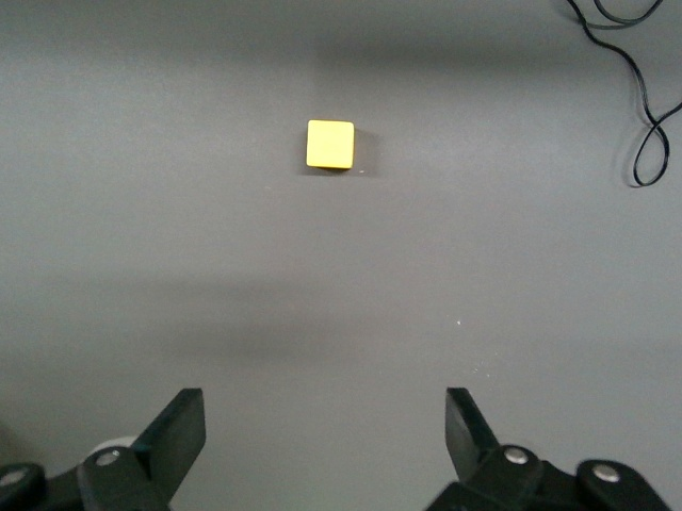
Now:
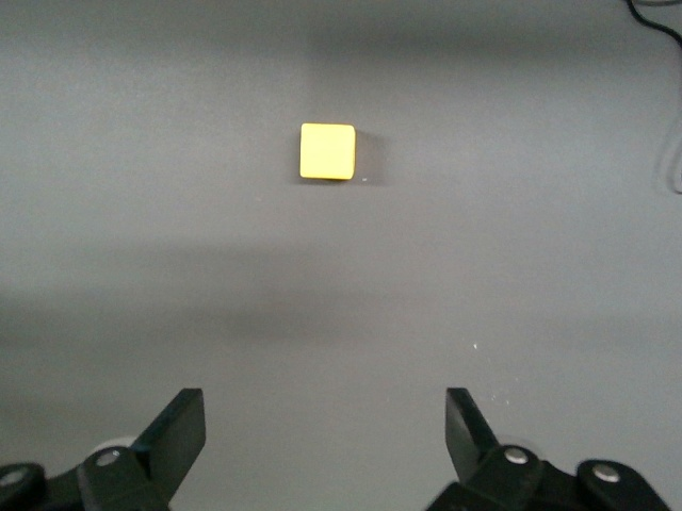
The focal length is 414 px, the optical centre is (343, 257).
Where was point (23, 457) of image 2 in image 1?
[43, 426]
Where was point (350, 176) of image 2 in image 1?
[349, 166]
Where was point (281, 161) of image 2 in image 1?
[289, 154]
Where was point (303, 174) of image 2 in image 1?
[309, 163]
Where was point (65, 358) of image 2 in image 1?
[87, 332]
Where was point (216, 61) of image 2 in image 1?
[235, 67]
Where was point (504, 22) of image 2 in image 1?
[481, 39]
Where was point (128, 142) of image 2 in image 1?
[155, 136]
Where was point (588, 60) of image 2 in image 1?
[552, 72]
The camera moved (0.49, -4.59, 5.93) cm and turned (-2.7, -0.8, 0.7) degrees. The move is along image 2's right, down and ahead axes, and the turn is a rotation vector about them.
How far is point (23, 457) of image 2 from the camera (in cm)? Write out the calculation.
Same point in image 1: (43, 426)
Lens distortion: small
Corrected for the turn = (43, 426) rotated by (2.7, 0.8, -0.7) degrees = (59, 406)
Shift in y = 406 - 457 = -51 px
Pixels from centre = 406 - 257 = 149 px
Depth = (focal length * move down - pixels from centre * move ahead) / shift = (414 * (-4.59) - 149 * 5.93) / (-51) = (-1900.26 - 883.57) / (-51) = -2783.83 / (-51) = 54.6 cm
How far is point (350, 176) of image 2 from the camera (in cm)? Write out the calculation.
Same point in image 1: (349, 166)
Lens distortion: small
Corrected for the turn = (349, 166) rotated by (2.7, 0.8, -0.7) degrees = (354, 145)
Shift in y = 145 - 176 = -31 px
Pixels from centre = 145 - 257 = -112 px
Depth = (focal length * move down - pixels from centre * move ahead) / shift = (414 * (-4.59) - (-112) * 5.93) / (-31) = (-1900.26 - (-664.16)) / (-31) = -1236.1 / (-31) = 39.9 cm
